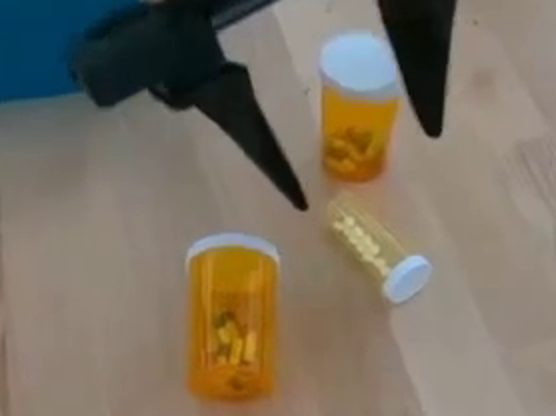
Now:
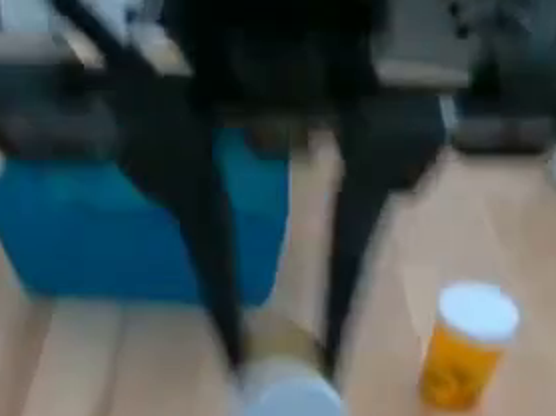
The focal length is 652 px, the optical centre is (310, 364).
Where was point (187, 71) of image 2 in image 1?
moved
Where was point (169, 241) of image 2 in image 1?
[9, 22]
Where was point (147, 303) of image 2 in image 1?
[12, 102]
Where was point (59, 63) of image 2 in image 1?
out of view
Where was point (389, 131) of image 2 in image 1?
moved
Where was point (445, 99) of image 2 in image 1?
out of view
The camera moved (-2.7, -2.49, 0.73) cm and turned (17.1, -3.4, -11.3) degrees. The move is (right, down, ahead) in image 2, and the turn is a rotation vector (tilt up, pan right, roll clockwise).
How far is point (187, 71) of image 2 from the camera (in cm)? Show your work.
Match in image 1: it moved, so can't triangulate
Depth by eye ≈ 18.3 cm
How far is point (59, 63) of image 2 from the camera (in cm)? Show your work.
Match in image 1: out of view, so can't triangulate
Depth by eye ≈ 17.1 cm
